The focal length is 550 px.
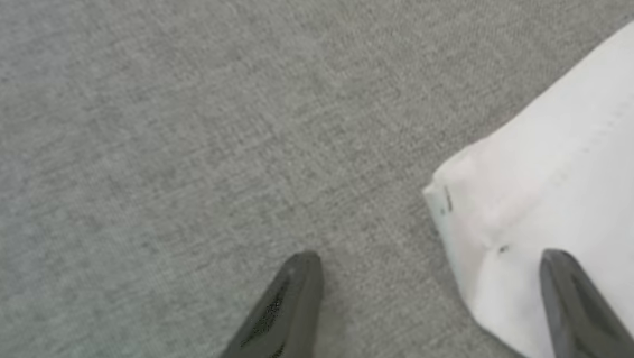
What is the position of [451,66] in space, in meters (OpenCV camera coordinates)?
(0.031, -0.026, 0.124)

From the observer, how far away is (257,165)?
4.44 inches

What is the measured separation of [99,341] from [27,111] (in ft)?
0.171

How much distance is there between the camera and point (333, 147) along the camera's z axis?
4.49 inches

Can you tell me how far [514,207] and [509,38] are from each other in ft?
0.154

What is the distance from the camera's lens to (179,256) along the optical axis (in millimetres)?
104

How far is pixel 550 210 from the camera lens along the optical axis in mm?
101

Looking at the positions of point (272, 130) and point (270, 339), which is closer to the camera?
point (270, 339)

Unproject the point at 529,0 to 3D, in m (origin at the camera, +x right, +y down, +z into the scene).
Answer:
(0.053, -0.046, 0.135)

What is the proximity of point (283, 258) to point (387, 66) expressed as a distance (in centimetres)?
5.1

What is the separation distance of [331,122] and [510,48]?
0.156ft

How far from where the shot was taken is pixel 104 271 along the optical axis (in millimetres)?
103

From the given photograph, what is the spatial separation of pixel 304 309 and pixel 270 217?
2.4 cm

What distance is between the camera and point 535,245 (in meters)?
0.098

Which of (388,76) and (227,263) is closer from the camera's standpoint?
(227,263)

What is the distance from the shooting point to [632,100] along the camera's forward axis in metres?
0.106

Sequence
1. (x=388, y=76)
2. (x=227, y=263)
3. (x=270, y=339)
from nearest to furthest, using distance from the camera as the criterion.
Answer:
(x=270, y=339) → (x=227, y=263) → (x=388, y=76)

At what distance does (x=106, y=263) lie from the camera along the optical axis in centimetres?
10.4

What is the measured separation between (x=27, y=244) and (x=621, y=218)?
0.356 ft

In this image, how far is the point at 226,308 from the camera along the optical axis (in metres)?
0.098

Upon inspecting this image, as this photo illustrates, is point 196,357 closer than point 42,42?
Yes

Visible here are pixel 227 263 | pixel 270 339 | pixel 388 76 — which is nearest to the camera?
pixel 270 339

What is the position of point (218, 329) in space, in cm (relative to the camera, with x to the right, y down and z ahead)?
(-1.6, 2.6, 9.6)
